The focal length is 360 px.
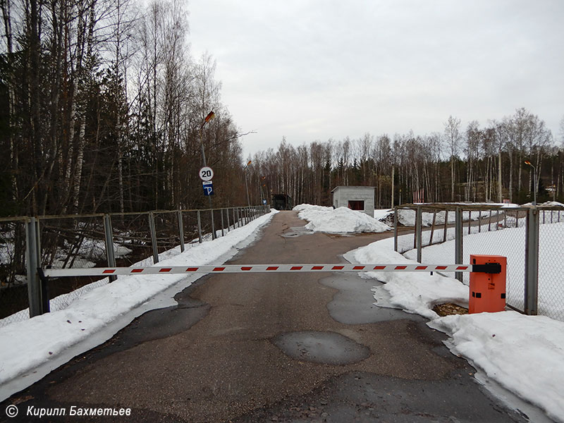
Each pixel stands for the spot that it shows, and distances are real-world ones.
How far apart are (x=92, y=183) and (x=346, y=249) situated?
29.9ft

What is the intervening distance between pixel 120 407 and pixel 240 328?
1.95m

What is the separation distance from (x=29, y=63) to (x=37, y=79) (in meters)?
0.53

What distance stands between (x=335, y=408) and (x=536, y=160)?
223 feet

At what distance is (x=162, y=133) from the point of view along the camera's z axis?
2152 centimetres

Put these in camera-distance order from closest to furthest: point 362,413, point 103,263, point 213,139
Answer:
point 362,413
point 103,263
point 213,139

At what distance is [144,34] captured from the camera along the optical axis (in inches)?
846

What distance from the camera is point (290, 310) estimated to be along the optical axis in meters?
5.35

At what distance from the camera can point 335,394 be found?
2.93 metres

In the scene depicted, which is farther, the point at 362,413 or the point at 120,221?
the point at 120,221

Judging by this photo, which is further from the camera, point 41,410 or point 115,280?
point 115,280

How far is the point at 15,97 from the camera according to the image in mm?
9898

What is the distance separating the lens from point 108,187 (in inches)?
545

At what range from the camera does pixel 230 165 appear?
4053 centimetres

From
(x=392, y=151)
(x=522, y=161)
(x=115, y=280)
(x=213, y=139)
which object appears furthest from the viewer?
(x=392, y=151)

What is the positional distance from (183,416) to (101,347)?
74.0 inches

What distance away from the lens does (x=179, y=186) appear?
71.4 ft

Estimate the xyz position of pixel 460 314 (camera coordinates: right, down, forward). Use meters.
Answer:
(2.39, 1.38, 4.75)

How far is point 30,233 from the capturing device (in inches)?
192

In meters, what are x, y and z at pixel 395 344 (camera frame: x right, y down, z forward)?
(1.28, 1.50, 4.01)

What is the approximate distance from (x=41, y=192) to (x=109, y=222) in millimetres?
4343

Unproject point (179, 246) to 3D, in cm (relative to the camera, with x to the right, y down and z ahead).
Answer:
(-368, 125, 1273)

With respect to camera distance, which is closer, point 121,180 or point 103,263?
point 103,263
